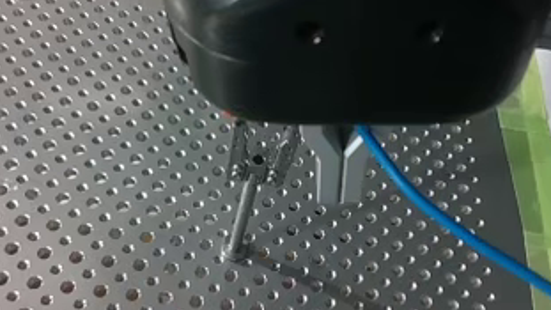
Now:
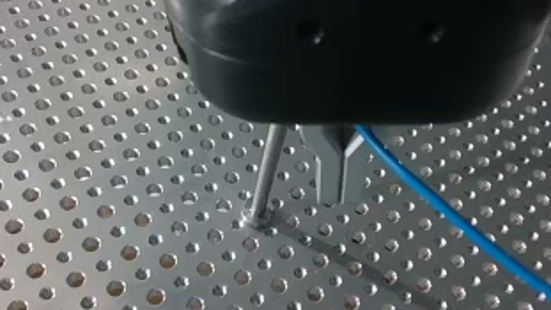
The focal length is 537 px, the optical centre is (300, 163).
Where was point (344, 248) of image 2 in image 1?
[307, 270]
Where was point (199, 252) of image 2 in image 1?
[190, 287]
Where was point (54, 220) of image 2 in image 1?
[66, 273]
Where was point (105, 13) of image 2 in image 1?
[83, 73]
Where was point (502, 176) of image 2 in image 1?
[432, 192]
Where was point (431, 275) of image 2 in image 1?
[378, 285]
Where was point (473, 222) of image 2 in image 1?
[411, 236]
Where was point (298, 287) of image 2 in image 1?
[272, 308]
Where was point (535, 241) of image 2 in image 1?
[460, 247]
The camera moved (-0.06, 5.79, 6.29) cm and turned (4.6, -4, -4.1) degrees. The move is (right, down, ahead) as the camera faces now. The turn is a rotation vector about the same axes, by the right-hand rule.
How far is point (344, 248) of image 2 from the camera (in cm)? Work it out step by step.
Same point in image 1: (307, 270)
Lens distortion: small
Without the rotation = (307, 270) rotated by (-4.6, 4, 4.1) degrees = (336, 318)
Parallax in y = 318 - 248 = 70 px
Pixels from centre = 318 - 163 = 155 px
Depth = (focal length * move down - pixels from centre * move ahead) / parallax = (537 * 5.79 - 155 * 6.29) / 70 = (3109.23 - 974.95) / 70 = 2134.28 / 70 = 30.5 cm
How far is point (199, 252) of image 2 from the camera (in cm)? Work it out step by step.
Same point in image 1: (190, 287)
Lens distortion: small
Without the rotation = (190, 287) rotated by (-4.6, 4, 4.1) degrees = (216, 324)
Parallax in y = 324 - 252 = 72 px
Pixels from centre = 324 - 163 = 161 px
Depth = (focal length * move down - pixels from centre * move ahead) / parallax = (537 * 5.79 - 161 * 6.29) / 72 = (3109.23 - 1012.69) / 72 = 2096.54 / 72 = 29.1 cm
